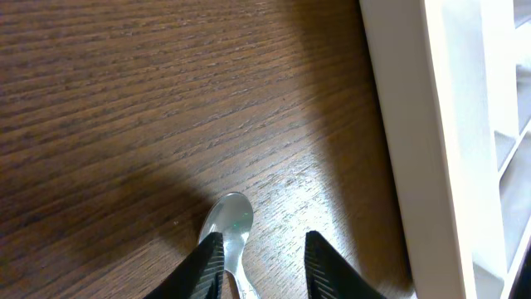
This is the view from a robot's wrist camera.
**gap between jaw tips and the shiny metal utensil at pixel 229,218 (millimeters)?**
Approximately 26 millimeters

